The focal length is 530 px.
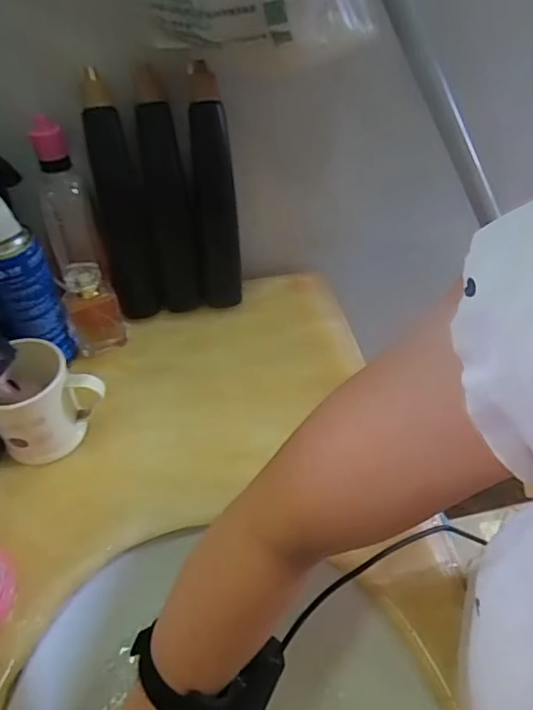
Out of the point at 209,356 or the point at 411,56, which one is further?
the point at 209,356

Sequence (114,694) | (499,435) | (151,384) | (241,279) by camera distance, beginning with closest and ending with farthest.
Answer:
1. (499,435)
2. (114,694)
3. (151,384)
4. (241,279)

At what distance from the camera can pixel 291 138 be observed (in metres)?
0.551

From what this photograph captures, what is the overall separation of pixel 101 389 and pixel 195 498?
0.134m

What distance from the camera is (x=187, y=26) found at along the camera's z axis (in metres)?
0.433

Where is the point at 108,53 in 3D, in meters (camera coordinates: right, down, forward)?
(-0.155, -0.297, 0.524)

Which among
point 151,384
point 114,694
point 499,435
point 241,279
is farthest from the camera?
point 241,279

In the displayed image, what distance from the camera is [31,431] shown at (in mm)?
477

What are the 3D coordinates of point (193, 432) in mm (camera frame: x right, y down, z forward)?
(-74, 79, 544)

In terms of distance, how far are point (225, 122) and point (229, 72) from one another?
64mm

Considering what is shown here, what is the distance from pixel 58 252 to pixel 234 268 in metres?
0.213

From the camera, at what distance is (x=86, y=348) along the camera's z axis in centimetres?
60.6

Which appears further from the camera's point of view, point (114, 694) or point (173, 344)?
point (173, 344)

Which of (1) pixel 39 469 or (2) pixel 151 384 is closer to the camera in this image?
(1) pixel 39 469

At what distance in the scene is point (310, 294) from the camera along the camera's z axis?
2.231 feet

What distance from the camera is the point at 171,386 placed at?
0.581 meters

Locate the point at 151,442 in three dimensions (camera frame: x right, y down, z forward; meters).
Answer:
(-0.116, 0.088, 0.537)

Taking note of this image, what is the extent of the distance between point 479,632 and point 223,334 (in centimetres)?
44.5

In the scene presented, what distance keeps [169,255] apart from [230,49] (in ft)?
0.865

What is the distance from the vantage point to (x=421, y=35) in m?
0.467

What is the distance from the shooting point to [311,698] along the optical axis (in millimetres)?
465

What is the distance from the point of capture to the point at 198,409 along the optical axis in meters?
0.566

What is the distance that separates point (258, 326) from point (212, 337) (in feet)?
0.182
